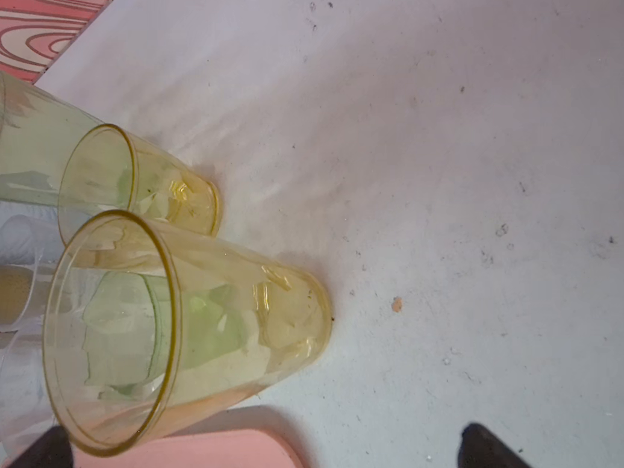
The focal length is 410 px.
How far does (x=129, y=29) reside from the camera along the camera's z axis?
400 mm

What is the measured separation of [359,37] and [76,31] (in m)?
0.423

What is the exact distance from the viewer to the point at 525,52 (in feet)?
0.725

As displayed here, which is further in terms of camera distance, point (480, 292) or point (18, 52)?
point (18, 52)

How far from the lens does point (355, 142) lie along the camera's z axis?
0.260 m

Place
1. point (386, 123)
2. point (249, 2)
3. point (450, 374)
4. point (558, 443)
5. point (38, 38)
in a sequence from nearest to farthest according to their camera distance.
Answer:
point (558, 443), point (450, 374), point (386, 123), point (249, 2), point (38, 38)

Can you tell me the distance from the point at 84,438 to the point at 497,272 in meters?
0.195

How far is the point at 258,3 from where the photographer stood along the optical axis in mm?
316

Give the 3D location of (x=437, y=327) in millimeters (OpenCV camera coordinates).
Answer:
(63, 45, 225)

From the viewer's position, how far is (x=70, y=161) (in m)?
0.257

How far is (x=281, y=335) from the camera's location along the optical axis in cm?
19.1

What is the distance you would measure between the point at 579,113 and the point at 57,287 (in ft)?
0.820

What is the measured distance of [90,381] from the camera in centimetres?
16.7

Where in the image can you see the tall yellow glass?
(193, 318)

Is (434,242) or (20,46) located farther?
(20,46)

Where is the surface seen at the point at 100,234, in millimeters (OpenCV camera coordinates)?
(-89, 0, 160)

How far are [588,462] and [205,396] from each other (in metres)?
0.163

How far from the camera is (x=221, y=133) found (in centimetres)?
31.7
